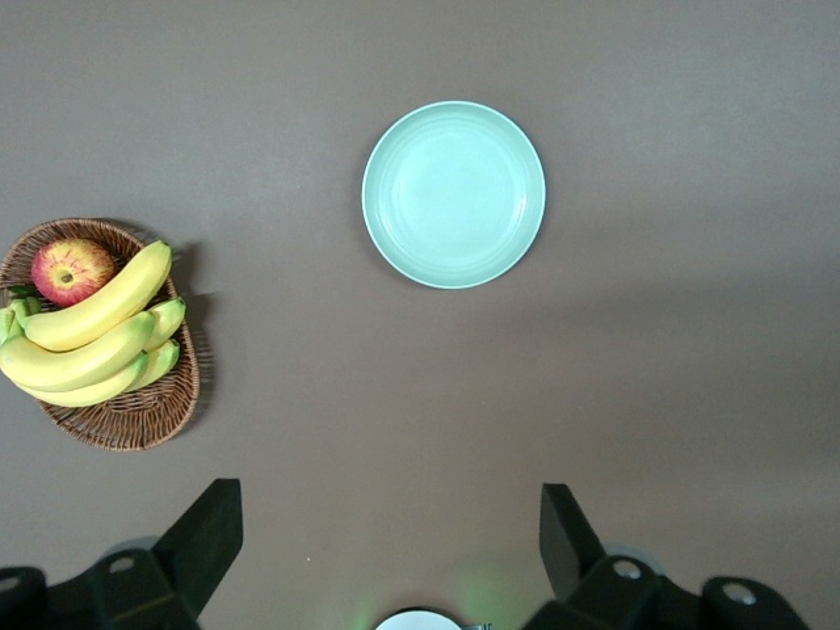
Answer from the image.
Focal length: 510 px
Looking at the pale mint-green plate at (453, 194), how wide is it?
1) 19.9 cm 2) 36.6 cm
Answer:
1) 19.9 cm
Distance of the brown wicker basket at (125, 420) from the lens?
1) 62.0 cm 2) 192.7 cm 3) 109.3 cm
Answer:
1) 62.0 cm
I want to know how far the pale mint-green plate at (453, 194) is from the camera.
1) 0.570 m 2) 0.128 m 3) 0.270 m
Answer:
1) 0.570 m
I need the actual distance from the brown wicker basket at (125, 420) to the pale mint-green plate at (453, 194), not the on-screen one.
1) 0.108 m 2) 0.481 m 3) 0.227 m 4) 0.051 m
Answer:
2) 0.481 m
